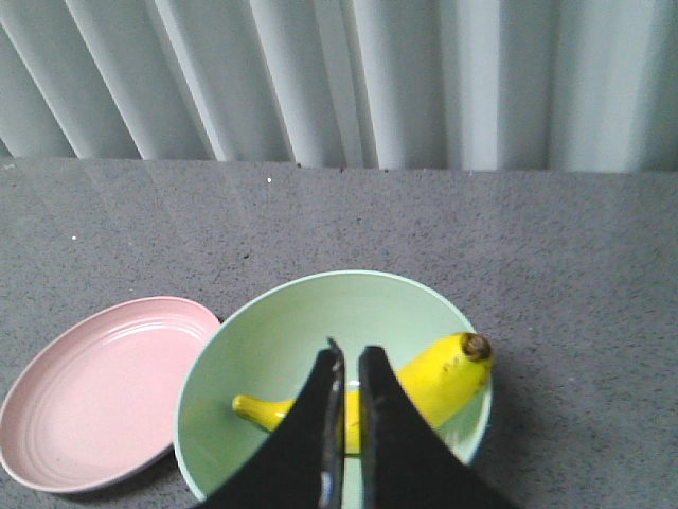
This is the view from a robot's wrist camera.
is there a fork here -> no
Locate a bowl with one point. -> x=287, y=339
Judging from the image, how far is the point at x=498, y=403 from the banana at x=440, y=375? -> It's about 12.8 cm.
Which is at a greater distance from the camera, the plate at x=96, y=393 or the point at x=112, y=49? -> The point at x=112, y=49 sits farther back.
